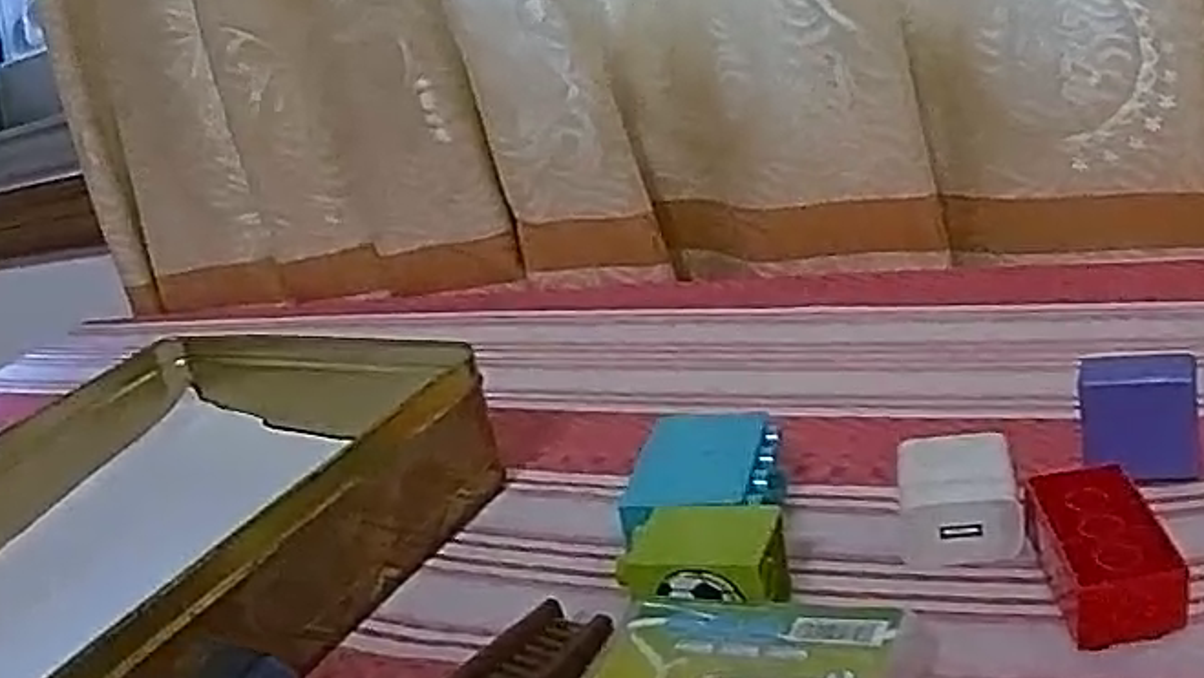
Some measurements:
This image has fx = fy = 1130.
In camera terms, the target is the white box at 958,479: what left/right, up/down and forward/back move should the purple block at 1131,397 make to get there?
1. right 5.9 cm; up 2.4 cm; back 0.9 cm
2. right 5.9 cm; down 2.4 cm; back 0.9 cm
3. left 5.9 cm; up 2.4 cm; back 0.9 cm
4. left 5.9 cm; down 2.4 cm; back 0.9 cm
4.
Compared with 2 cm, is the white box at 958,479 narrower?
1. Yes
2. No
2.
